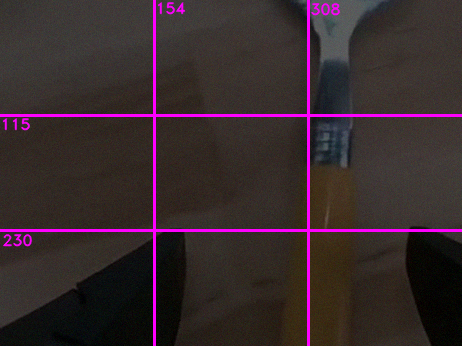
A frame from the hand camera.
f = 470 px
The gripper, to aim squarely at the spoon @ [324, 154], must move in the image up.
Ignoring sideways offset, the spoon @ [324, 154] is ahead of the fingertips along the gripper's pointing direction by 0.010 m.
